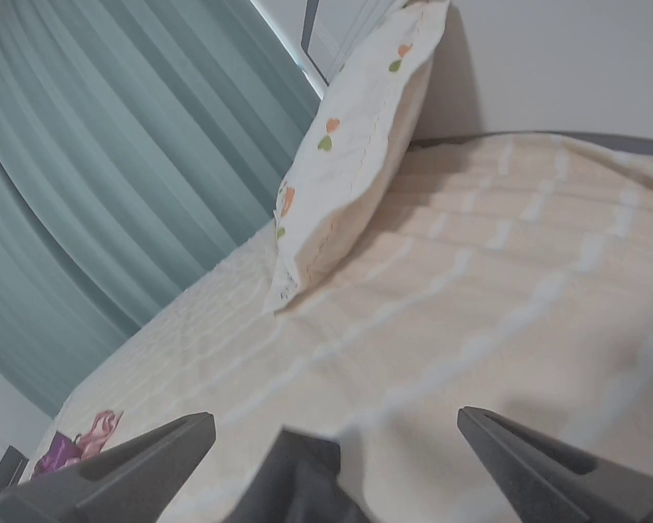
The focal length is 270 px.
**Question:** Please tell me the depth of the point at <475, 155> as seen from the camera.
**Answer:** 32.7 cm

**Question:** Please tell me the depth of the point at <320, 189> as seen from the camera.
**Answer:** 31.6 cm

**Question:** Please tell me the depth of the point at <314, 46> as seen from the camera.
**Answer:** 67.4 cm

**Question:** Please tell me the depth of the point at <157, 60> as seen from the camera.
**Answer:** 93.7 cm

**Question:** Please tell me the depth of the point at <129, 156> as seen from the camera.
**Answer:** 106.4 cm

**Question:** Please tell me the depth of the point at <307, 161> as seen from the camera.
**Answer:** 34.3 cm

